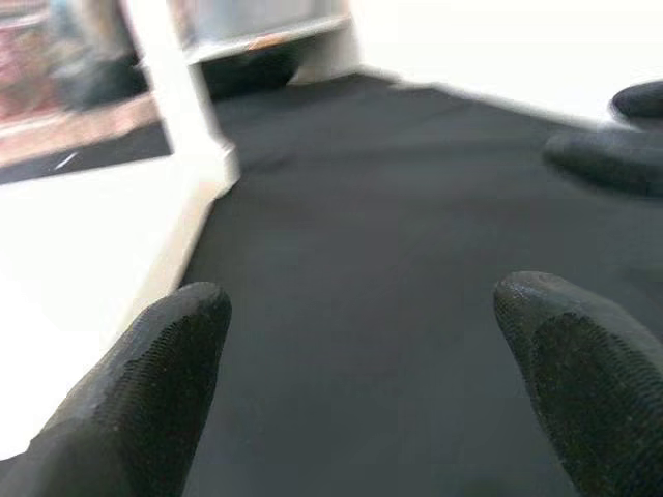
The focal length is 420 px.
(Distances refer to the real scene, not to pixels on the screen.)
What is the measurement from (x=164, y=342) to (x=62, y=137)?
122.5cm

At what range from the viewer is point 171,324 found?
7.7cm

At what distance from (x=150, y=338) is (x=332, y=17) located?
0.94 m

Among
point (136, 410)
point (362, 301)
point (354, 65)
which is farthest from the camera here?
point (354, 65)

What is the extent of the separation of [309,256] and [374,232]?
0.06m

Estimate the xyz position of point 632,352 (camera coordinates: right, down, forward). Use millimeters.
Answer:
(46, 16, 64)

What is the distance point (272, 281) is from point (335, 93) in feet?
1.92

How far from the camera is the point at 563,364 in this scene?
0.08 m

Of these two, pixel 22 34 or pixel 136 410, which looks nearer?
pixel 136 410

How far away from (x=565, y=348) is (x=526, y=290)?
17 millimetres

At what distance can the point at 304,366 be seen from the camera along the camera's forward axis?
0.27 meters

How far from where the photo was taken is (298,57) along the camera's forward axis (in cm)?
95.1

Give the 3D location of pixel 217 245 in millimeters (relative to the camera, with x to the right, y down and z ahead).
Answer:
(-110, -4, 404)

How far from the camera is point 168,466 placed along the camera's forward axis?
67 mm

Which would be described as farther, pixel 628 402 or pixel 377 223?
pixel 377 223

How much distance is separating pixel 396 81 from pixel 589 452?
0.80 metres

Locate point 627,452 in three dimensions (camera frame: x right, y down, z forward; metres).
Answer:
(0.043, 0.030, 0.061)

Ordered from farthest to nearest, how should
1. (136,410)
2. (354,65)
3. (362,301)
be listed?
1. (354,65)
2. (362,301)
3. (136,410)

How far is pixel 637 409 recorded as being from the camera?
6.1 cm

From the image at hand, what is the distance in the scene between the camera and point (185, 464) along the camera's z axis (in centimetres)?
7.4

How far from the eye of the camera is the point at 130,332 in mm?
73

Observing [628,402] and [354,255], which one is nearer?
[628,402]

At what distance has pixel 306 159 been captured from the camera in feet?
1.79
